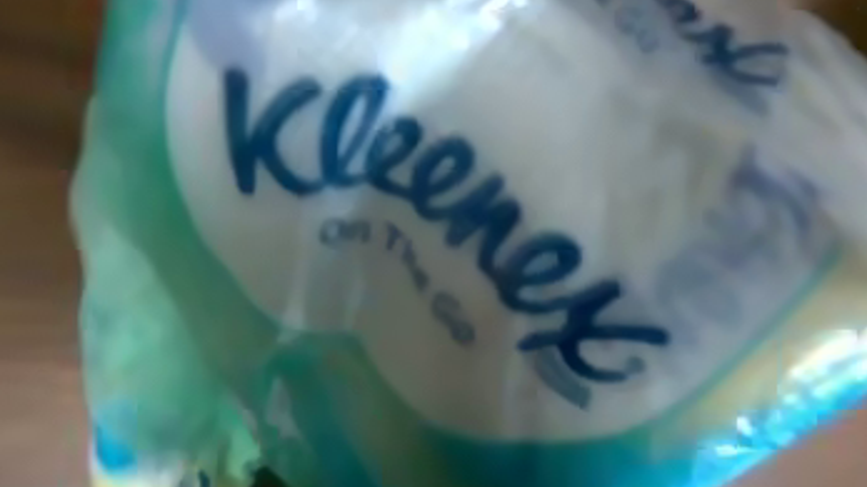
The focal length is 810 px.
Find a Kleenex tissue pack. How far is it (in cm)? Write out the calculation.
Pixel: (513, 196)
Edges: (96, 88), (801, 432)
Apparent size = sqrt((801 - 96)^2 + (432 - 88)^2) = 784 px
Real size: about 6.9 cm
Distance = focal length * real size / apparent size = 810 * 6.9 / 784 = 7.1 cm
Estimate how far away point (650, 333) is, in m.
0.065
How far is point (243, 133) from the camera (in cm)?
6.9
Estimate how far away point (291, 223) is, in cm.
7.0
